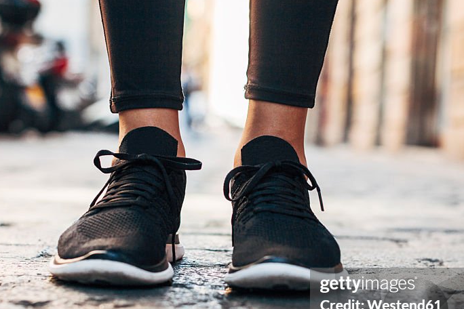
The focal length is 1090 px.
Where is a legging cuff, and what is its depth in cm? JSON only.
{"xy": [145, 101], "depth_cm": 105.6}
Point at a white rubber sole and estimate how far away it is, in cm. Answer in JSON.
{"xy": [114, 272], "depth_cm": 95.5}
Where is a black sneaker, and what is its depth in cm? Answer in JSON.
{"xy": [129, 217], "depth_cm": 100.3}
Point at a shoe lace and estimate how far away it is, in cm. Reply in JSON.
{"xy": [139, 181], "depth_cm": 103.8}
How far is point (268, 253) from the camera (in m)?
0.965
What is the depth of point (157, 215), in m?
1.027
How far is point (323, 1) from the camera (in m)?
1.043
